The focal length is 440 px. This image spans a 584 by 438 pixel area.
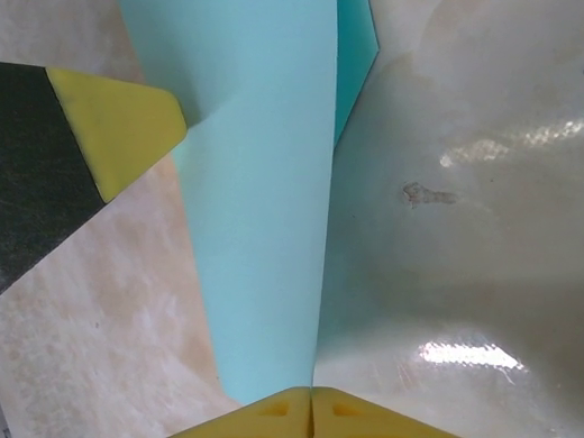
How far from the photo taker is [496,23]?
0.084 meters

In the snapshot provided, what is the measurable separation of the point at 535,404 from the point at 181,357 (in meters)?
0.149

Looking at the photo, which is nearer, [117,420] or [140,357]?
[140,357]

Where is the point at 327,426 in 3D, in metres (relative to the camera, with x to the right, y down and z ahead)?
(0.006, 0.034, 0.070)

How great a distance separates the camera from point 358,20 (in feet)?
0.338

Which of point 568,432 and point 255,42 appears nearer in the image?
point 568,432

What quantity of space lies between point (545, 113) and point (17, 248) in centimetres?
11.7

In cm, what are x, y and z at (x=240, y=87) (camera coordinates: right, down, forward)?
(-1.5, -3.9, 13.3)

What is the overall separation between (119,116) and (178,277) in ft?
0.270

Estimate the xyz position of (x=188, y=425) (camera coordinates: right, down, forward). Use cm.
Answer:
(-5.0, 9.9, 20.9)

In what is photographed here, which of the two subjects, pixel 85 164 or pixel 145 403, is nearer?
pixel 85 164

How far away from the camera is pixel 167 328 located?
20.1cm

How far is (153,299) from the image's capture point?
0.204 metres

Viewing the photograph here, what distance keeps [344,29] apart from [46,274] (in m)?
0.281

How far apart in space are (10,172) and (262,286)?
7.7 centimetres

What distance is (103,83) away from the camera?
0.390ft

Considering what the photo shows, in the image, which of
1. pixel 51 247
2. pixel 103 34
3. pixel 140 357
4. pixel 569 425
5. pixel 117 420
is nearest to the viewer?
pixel 569 425

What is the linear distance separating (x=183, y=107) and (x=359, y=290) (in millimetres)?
87

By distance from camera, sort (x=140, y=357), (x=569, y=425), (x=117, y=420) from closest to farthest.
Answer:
(x=569, y=425)
(x=140, y=357)
(x=117, y=420)

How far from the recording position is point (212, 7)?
13.4 centimetres

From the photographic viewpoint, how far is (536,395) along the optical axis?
3.61 inches

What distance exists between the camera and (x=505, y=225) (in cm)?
9.0

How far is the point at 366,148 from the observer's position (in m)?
0.109
